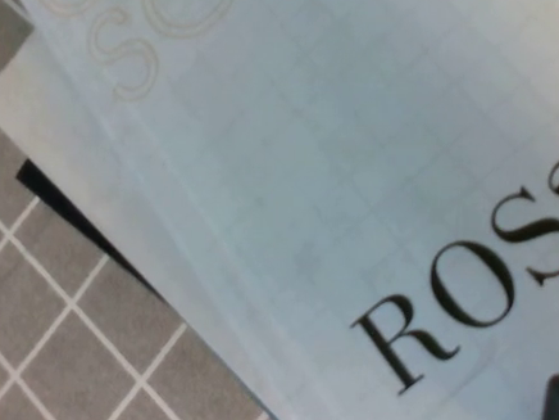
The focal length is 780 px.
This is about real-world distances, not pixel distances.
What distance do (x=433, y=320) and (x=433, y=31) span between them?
2.17 inches

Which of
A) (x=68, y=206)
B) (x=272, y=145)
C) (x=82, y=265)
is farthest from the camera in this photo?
(x=82, y=265)

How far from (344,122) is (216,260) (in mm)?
39

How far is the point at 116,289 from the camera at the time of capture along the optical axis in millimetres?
313

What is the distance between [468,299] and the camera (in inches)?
5.41

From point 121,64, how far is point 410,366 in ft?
0.311

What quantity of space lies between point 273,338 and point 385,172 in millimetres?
39

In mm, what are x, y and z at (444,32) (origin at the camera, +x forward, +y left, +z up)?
(149, -31, 34)

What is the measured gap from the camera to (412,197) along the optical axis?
0.145 m

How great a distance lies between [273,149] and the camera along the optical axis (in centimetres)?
15.9

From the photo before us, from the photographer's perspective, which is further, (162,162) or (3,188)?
(3,188)

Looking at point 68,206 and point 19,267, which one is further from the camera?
point 19,267

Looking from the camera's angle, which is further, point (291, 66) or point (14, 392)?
point (14, 392)

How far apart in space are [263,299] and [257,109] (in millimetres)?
40

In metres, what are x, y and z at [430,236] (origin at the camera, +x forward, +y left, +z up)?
(0.142, -0.028, -0.005)

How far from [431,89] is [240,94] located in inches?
1.61

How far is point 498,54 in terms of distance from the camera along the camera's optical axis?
0.144m

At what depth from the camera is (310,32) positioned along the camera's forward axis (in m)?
0.161

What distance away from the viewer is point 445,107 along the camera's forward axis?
146 millimetres

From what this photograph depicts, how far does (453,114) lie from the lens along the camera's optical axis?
14.5cm

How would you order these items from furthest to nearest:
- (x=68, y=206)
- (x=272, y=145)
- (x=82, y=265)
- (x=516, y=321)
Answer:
1. (x=82, y=265)
2. (x=68, y=206)
3. (x=272, y=145)
4. (x=516, y=321)

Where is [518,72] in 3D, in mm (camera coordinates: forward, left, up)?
(141, -43, 25)

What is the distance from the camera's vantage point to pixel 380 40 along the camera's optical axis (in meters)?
0.154
